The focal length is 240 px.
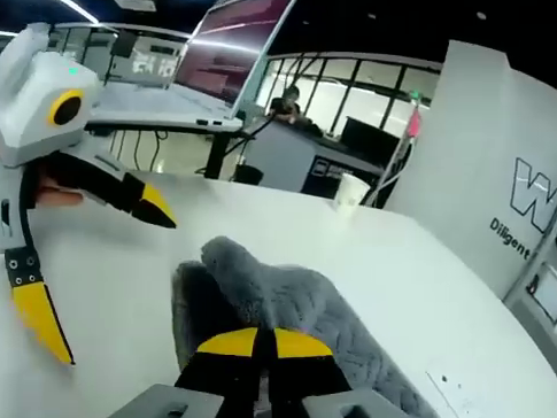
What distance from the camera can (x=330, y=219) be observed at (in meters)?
0.506

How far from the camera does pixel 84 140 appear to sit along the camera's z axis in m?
0.155

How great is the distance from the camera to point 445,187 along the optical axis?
203.0cm

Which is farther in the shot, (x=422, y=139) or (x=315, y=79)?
(x=315, y=79)

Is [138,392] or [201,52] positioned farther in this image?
[201,52]

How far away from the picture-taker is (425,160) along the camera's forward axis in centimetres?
217.6

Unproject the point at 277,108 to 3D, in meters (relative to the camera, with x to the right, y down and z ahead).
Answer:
(0.003, -1.247, 2.840)

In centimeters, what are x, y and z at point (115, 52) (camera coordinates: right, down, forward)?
(-224.9, -230.4, 234.2)

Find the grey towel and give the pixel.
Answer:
(267, 294)

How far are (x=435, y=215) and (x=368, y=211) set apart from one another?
6.432 feet

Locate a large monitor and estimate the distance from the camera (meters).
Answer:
(232, 41), 0.330 meters

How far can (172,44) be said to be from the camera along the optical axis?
4.739 metres

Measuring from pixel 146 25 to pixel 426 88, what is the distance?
6.008 meters

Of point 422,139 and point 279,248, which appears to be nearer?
point 279,248

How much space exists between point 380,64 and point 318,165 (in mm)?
2728

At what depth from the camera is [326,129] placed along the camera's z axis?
438.1 cm

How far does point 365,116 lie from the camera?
363.3cm

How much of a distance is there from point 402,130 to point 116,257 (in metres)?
3.669

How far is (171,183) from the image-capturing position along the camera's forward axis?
1.267 ft
